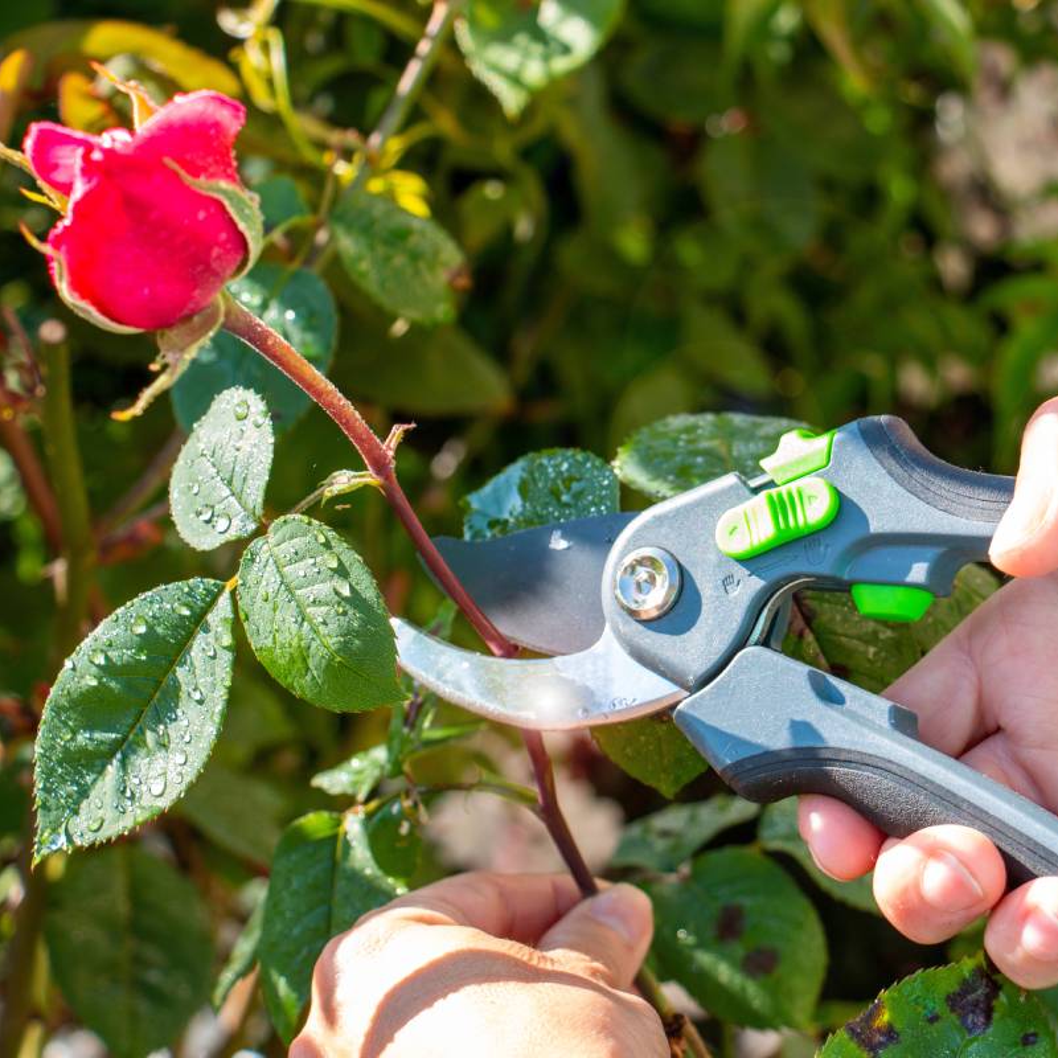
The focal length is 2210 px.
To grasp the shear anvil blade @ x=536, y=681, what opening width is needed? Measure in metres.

0.012 metres

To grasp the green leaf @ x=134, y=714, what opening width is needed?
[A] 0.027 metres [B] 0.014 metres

[A] 0.027 metres

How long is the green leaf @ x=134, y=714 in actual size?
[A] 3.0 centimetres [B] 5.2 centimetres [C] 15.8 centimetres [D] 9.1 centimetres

[B] 5.2 centimetres

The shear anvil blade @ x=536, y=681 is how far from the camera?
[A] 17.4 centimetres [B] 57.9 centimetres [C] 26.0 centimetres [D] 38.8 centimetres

[D] 38.8 centimetres

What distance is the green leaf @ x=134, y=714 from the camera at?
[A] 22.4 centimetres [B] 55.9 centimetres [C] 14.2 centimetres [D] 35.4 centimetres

[D] 35.4 centimetres

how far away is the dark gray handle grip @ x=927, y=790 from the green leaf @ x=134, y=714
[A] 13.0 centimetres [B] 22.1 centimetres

[A] 13.0 centimetres

